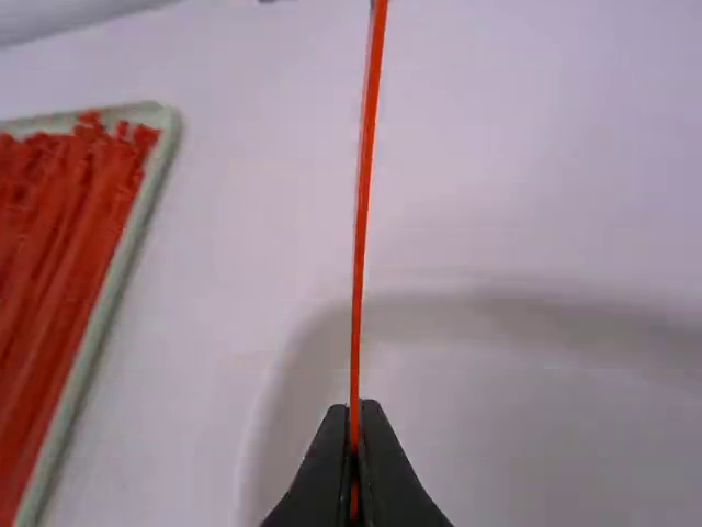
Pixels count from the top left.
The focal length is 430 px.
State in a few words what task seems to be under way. Picking up a thin red strip
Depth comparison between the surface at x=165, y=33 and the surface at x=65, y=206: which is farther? the surface at x=165, y=33
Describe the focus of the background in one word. Blurry
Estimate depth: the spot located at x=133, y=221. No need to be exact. ~29 centimetres
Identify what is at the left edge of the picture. It is a pale tray filled with long red strips.
